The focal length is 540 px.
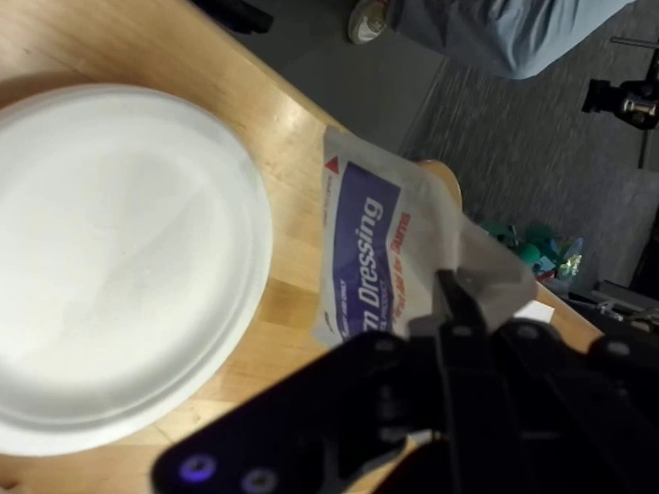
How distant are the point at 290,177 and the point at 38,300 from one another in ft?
0.47

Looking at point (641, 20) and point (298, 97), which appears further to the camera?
point (641, 20)

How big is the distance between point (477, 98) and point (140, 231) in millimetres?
2454

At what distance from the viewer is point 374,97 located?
1.97 m

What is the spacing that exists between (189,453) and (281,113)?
22.8 cm

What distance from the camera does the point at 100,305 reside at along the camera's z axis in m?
0.24

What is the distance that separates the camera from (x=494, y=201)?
2.92 metres

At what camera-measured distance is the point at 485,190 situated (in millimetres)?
2823

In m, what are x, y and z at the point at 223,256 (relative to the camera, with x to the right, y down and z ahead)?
(-0.053, 0.005, 0.276)

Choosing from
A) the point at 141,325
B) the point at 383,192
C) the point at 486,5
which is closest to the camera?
the point at 383,192

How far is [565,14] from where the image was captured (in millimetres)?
1207

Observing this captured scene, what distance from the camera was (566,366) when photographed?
0.355 feet

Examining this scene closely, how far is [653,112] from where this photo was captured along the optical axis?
1.768ft

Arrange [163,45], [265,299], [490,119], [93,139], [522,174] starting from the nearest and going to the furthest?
1. [93,139]
2. [163,45]
3. [265,299]
4. [490,119]
5. [522,174]

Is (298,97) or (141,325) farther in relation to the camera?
(298,97)

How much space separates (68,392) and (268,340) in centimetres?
12.5

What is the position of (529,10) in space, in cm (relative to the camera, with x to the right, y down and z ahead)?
(47.2, -55.9, 124.1)

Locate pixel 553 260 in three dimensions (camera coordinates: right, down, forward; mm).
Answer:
(1101, 67, 2567)

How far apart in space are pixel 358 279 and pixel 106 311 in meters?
0.12

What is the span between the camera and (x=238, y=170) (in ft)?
0.85

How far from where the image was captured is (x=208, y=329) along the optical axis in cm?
27.9

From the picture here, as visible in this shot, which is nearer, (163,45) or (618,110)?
(163,45)

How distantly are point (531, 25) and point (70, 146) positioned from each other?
4.244 ft
